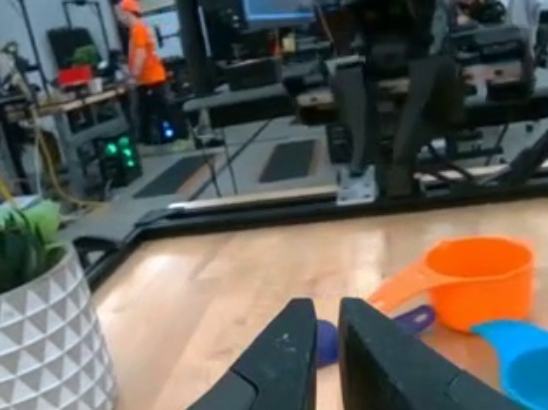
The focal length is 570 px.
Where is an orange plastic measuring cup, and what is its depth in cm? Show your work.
Pixel: (498, 282)
Edges: (383, 284), (531, 284)
Size in pixels = 531 - 383 = 148 px
Actual size: about 11.0 cm
Distance from the camera = focal length * actual size / size in pixels = 570 * 11.0 / 148 = 42.4 cm
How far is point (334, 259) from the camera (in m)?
0.632
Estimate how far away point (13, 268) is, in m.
0.358
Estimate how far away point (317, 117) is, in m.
0.466
